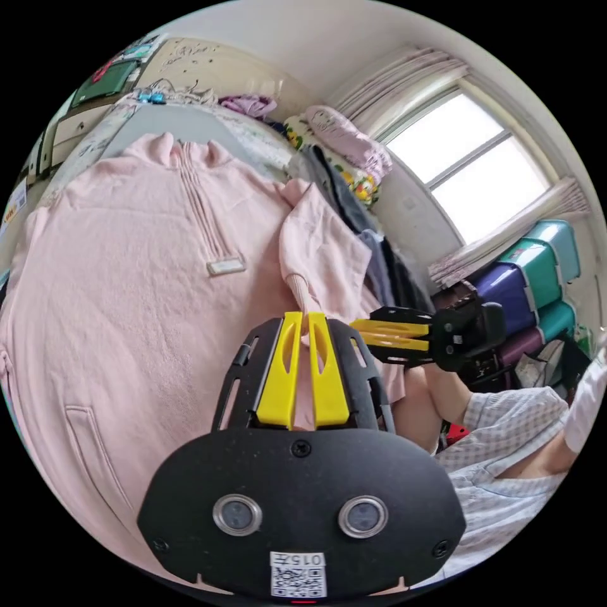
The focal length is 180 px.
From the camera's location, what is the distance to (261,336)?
9.9cm

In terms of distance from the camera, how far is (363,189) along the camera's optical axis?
3.857 ft

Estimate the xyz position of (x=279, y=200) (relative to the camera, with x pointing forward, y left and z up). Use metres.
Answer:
(0.403, 0.066, 0.277)

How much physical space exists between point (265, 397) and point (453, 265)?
1773 millimetres

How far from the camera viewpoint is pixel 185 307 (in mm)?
171

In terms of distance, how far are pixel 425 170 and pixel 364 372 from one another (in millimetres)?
2375

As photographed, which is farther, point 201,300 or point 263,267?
point 263,267

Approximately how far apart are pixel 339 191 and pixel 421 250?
1406mm

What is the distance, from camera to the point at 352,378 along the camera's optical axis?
2.93 inches

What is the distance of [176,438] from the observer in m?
0.107

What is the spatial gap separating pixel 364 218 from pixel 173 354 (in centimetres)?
71.7

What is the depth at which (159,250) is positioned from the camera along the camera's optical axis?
0.569 ft

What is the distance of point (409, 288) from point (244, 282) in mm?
512

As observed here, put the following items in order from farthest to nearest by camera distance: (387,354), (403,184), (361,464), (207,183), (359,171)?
(403,184), (359,171), (207,183), (387,354), (361,464)

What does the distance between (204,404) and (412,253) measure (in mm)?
1969

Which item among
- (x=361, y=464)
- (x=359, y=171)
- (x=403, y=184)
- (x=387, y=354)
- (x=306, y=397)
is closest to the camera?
(x=361, y=464)

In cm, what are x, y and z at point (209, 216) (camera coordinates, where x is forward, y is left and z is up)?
(24.6, 15.9, 15.3)

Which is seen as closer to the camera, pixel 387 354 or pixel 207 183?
pixel 387 354

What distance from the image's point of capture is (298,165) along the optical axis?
22.66 inches

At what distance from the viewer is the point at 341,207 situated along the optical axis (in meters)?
0.564

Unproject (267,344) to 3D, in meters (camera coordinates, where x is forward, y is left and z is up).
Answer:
(0.093, 0.021, -0.019)

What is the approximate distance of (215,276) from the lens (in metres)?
0.208

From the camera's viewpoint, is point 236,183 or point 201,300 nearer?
point 201,300
